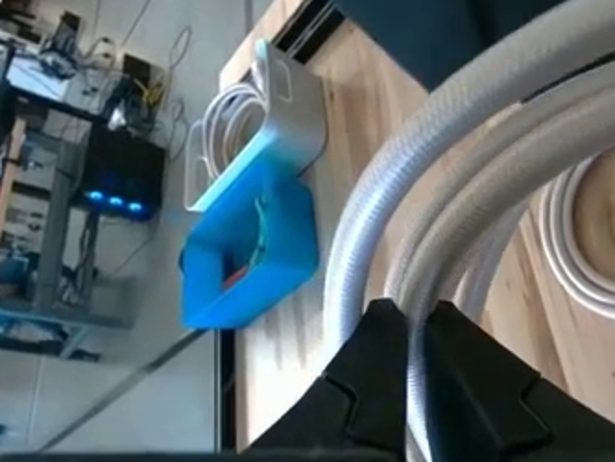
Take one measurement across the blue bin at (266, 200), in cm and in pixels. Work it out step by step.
Physical size ≈ 17.4 cm
Opposite edges: (249, 167), (249, 322)
Size in pixels = 322 - 167 = 155 px
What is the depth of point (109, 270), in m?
4.194
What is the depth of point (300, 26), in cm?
78.6
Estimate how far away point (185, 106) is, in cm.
363.5
